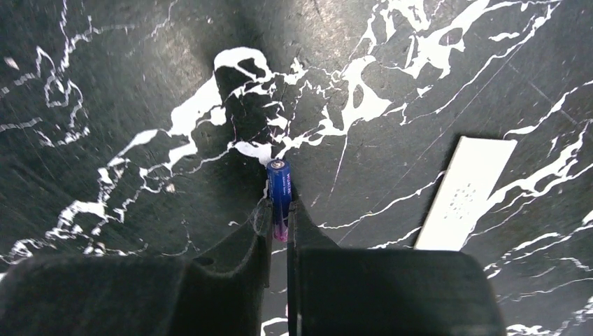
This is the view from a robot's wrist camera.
Looking at this photo, what's the depth of the small blue battery at pixel 280,191? Round it. Answer in a sentence.
=> The camera is 14 cm from the small blue battery at pixel 280,191.
Depth check: is the point at 513,183 in front of the point at 340,86 from the camera's point of view? (yes/no)
=> No.
depth of the flat white plate at pixel 467,192
Round it. Tell me briefly.
=> Maybe 16 cm.
From the camera, how far is the point at 161,78? Round it. Tell me briefly.
=> Roughly 12 cm.
Okay, the point at 117,148 versus the point at 161,278: which one's closer to the camera? Tell me briefly.
=> Should be the point at 161,278.
Report the depth value at the point at 86,220. Round it. Answer in a sentence.
=> I'd estimate 15 cm.
